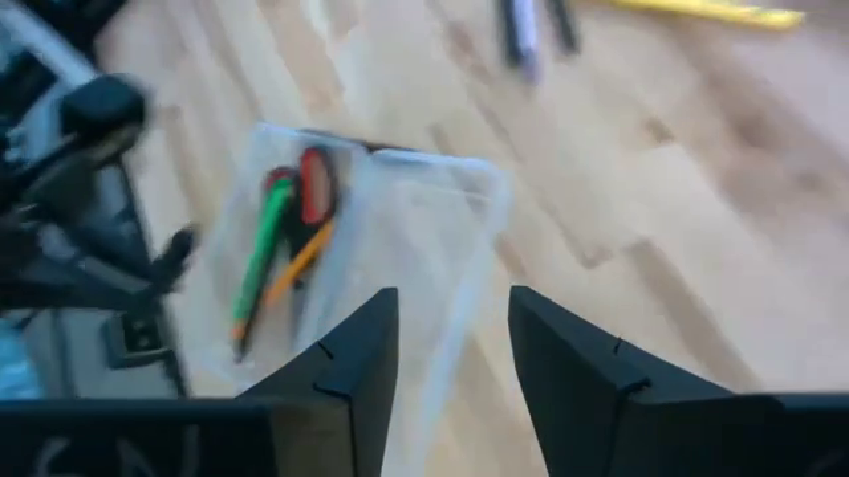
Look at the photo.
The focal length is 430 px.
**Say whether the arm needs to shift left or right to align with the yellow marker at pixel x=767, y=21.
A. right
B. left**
A. right

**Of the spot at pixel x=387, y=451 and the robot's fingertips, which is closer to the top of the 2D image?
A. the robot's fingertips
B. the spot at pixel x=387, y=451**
A. the robot's fingertips

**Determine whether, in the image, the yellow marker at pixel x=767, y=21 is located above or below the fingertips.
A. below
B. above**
B. above

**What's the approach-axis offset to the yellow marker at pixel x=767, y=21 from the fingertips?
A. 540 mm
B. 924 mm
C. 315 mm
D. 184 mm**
D. 184 mm

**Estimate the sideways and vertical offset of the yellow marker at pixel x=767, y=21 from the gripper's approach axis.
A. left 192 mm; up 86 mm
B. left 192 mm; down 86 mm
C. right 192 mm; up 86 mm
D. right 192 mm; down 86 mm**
C. right 192 mm; up 86 mm

